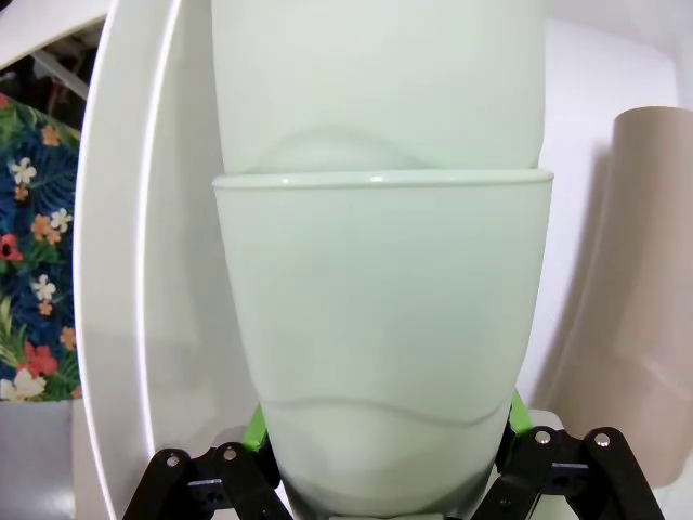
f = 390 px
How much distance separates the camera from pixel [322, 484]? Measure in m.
I'd say 0.085 m.
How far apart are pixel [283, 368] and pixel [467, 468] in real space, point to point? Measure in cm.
It's about 5.2 cm.
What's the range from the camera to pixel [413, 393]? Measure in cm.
Close to 7.1 cm.
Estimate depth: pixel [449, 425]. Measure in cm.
Pixel [449, 425] sits about 7.6 cm away.
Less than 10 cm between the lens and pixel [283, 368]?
Yep.
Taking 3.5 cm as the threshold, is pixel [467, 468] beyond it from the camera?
Yep.
